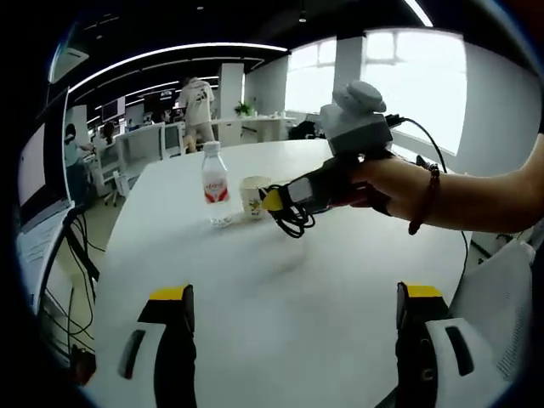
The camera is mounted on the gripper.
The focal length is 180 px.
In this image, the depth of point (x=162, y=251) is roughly 28.5cm.
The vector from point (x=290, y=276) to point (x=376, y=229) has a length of 23.8cm.
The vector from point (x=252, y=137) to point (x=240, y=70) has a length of 247.4cm.
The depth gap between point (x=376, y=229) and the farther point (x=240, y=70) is 381.3cm.
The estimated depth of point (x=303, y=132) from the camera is 257.9cm.
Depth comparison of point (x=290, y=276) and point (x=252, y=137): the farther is point (x=252, y=137).
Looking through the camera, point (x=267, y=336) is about 18.6cm away.
